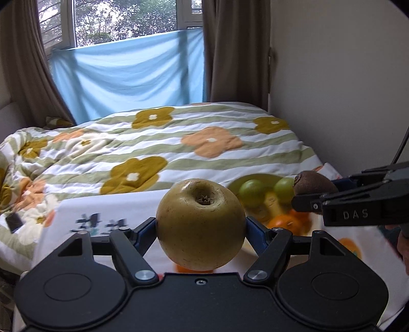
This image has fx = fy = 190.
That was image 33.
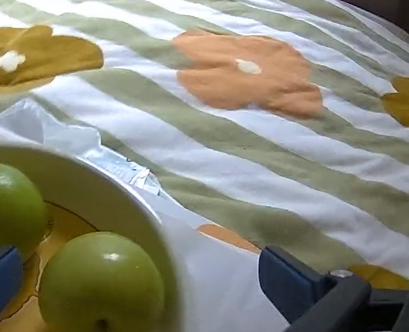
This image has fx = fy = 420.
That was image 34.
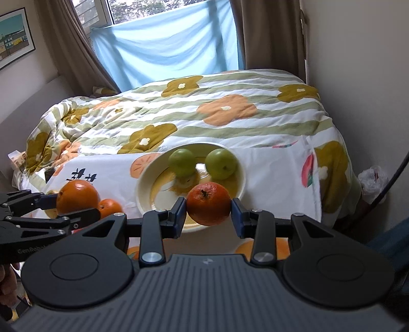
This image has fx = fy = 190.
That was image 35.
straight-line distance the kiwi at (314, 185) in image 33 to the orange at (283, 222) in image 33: 11.7 centimeters
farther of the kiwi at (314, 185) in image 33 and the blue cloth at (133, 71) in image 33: the blue cloth
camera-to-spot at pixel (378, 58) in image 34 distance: 88.4 centimeters
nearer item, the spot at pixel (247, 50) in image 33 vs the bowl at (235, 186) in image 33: the bowl at (235, 186) in image 33
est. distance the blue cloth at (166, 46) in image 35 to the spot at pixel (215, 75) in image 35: 61.4 centimeters
